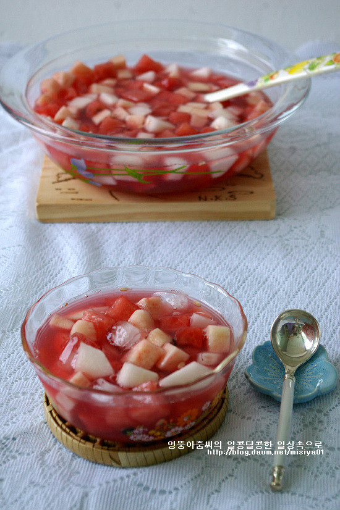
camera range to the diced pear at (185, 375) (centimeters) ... 44.9
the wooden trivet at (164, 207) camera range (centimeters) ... 67.5
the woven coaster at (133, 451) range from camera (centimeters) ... 46.1
